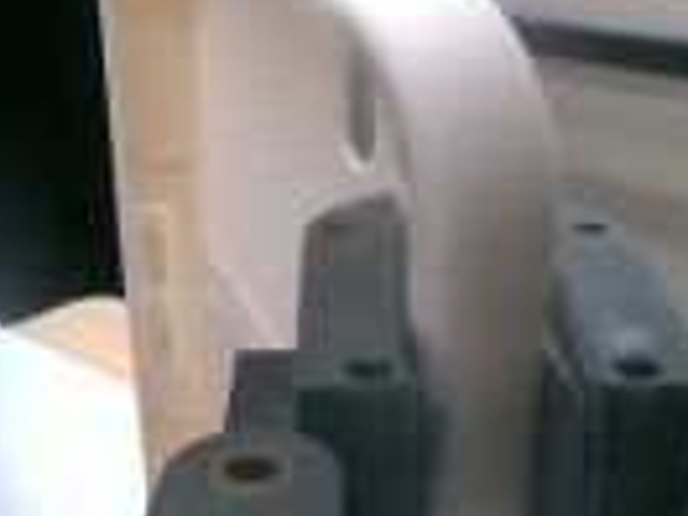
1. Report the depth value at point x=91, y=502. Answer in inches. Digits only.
20.5
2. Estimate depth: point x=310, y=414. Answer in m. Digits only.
0.078
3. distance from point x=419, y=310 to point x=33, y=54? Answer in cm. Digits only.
166.0
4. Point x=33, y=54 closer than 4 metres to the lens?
Yes
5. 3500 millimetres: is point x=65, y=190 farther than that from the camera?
No
